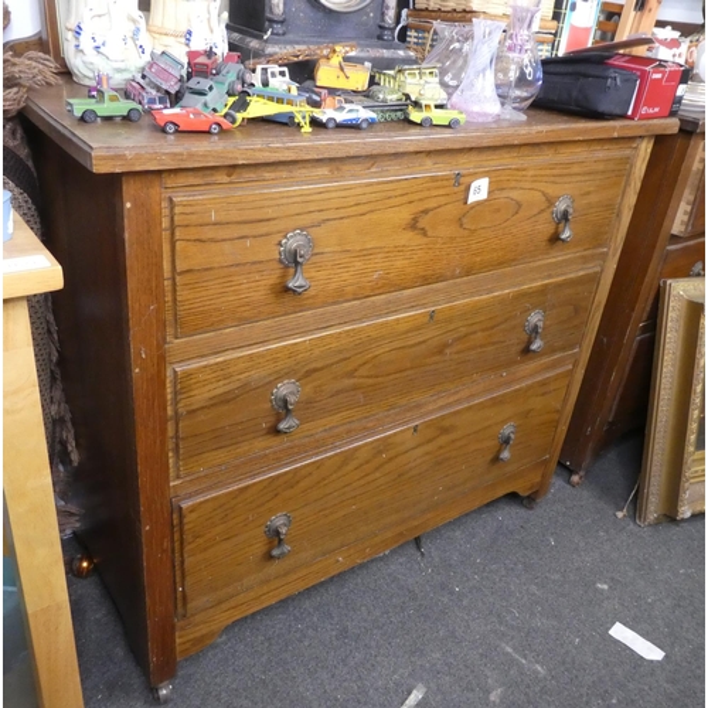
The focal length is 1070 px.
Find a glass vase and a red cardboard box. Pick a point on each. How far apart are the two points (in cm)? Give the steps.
Glass vase: at (480, 74), depth: about 177.5 cm
Red cardboard box: at (653, 85), depth: about 186.0 cm
Difference across the image: about 30.9 cm
Depth difference = 186.0 - 177.5 = 8.5 cm
Total distance = sqrt(difference across the image^2 + depth difference^2) = sqrt(30.9^2 + 8.5^2) = 32.0 cm
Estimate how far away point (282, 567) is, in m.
1.92
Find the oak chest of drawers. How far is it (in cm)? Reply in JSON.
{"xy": [316, 340], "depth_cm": 170.9}
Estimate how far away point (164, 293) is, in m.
1.52
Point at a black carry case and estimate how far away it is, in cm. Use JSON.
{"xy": [586, 85], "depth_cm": 185.1}
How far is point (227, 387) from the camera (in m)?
1.64
